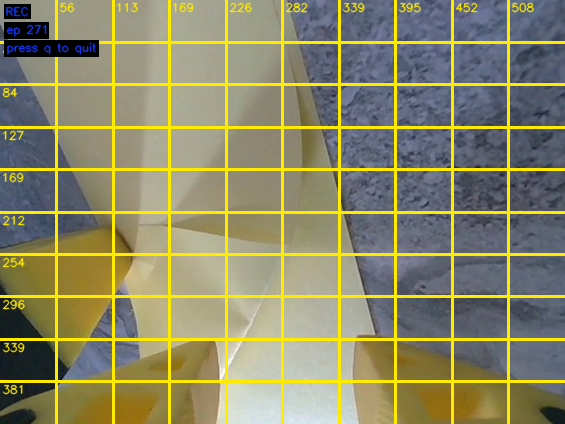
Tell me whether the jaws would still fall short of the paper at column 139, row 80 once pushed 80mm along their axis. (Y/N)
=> N.
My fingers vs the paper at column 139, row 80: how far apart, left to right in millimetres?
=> 36 left
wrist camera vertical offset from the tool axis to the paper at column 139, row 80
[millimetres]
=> 47 up
